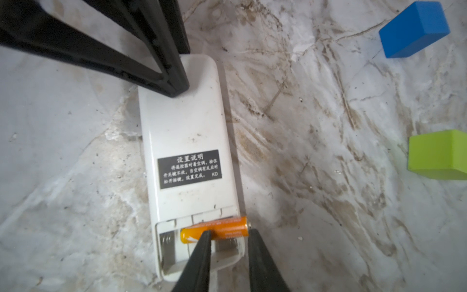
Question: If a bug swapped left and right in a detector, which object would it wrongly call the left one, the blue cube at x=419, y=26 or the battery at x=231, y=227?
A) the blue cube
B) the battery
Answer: A)

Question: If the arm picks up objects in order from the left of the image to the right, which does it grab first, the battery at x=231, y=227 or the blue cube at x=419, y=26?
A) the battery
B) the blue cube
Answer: A)

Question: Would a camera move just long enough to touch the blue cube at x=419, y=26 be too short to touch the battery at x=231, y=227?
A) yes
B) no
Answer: B)

